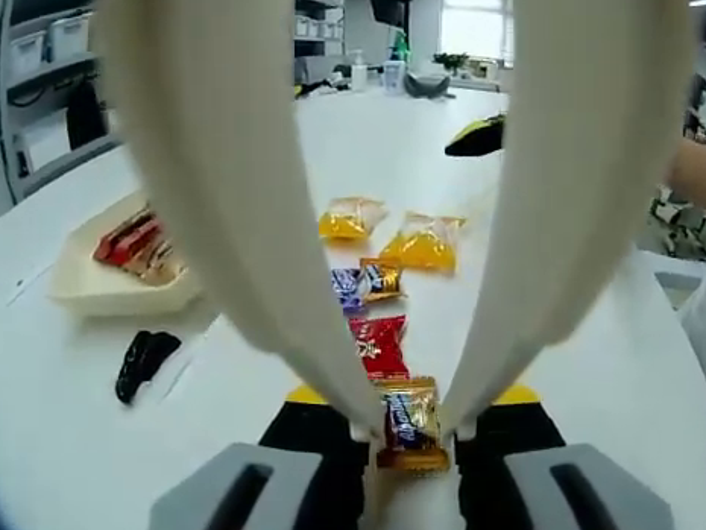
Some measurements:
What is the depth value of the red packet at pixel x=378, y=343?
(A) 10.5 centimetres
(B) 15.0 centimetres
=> B
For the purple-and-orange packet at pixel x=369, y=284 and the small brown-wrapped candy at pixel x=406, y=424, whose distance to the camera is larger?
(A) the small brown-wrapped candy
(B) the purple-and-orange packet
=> B
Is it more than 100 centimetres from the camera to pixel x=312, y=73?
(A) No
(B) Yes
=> B
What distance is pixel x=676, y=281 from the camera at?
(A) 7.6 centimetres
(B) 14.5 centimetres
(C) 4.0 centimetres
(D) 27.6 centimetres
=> D
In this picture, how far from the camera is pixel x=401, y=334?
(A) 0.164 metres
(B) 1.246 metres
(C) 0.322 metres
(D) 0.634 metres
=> A
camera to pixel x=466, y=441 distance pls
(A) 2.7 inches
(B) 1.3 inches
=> A
